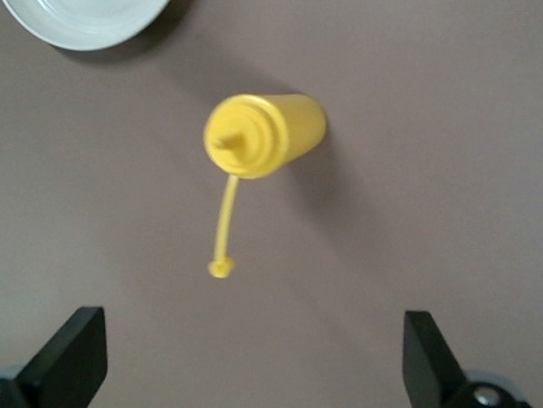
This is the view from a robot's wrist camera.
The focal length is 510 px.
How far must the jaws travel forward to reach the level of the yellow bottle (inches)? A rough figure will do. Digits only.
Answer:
5
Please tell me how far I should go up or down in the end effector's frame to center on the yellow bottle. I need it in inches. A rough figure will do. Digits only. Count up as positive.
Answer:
2
